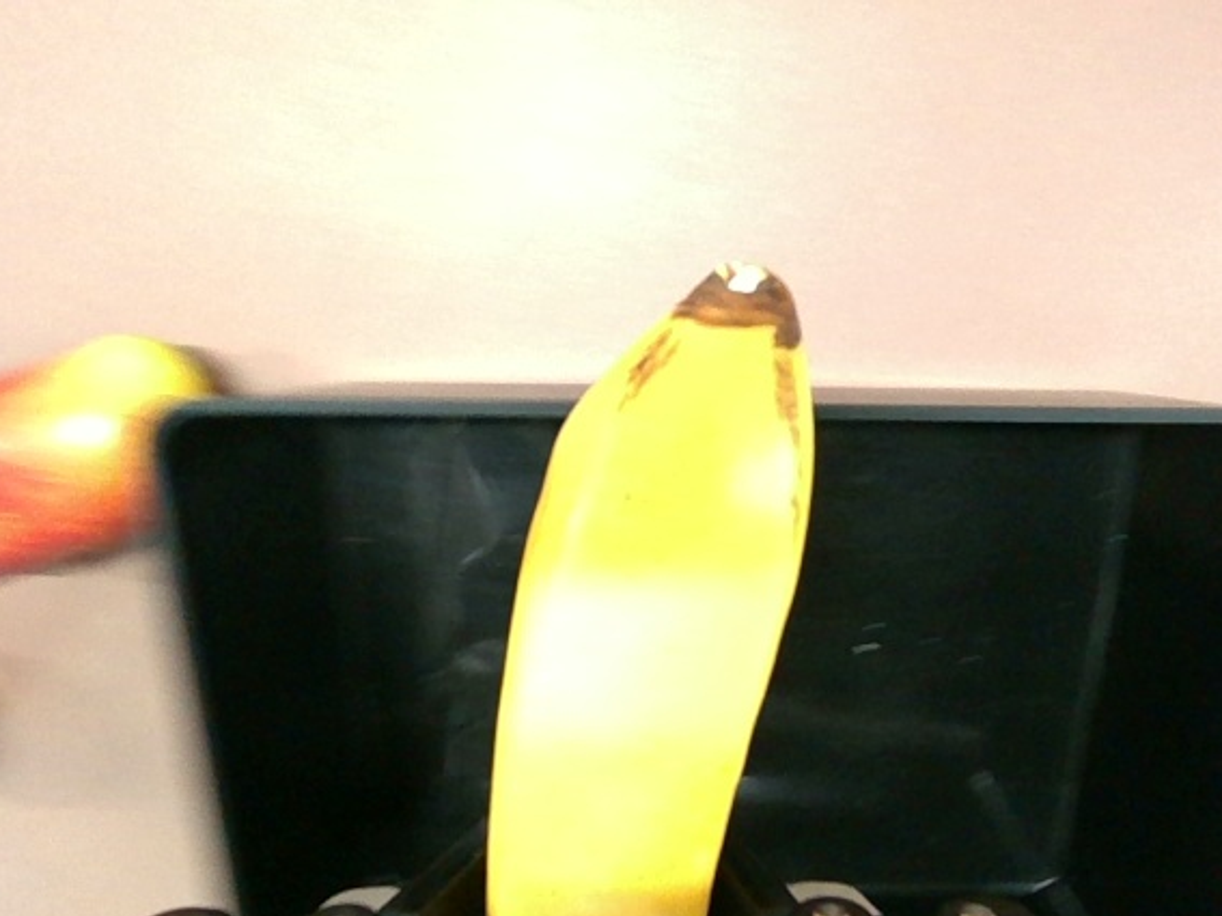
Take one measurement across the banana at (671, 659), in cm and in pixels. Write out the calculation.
True size ≈ 3.4 cm
Edges: (512, 626), (767, 680)
Apparent size = √((767 − 512)² + (680 − 626)²) = 261 px
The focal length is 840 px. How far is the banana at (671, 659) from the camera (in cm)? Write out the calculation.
Depth = focal length × true size ÷ apparent size = 840 × 3.4 ÷ 261 = 10.9 cm
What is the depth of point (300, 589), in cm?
29.2
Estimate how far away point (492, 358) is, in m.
0.300
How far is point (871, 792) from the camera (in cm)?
35.2
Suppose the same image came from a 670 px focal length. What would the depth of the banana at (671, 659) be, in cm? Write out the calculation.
Depth = focal length × true size ÷ apparent size = 670 × 3.4 ÷ 261 = 8.7 cm
